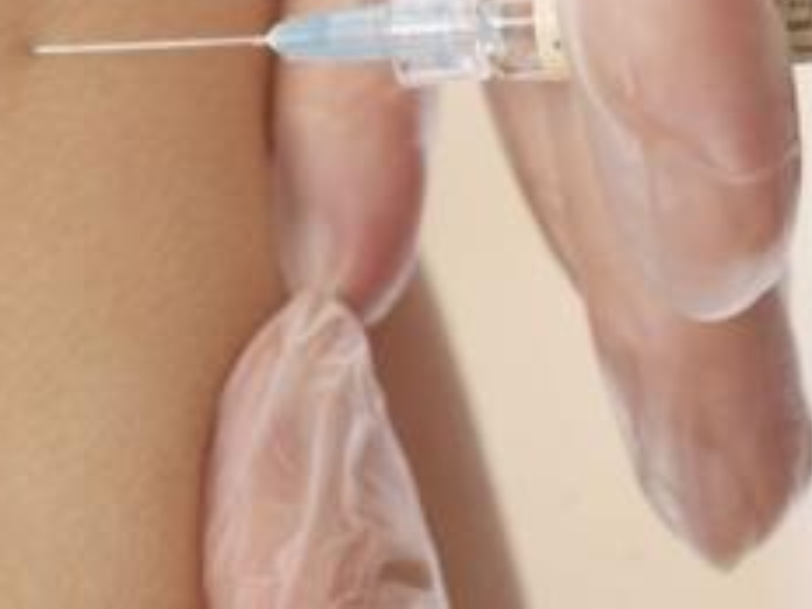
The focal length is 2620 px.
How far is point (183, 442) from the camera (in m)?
0.245
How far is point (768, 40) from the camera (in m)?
0.220
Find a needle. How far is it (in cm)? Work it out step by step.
Location: (155, 47)
Edges: (33, 50), (267, 40)
Span in the image = sqrt((267 - 33)^2 + (50 - 40)^2) = 234 px
Actual span ≈ 2.2 cm
Depth = focal length * actual span / span in the image = 2620 * 2.2 / 234 = 24.6 cm
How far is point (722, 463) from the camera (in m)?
0.265
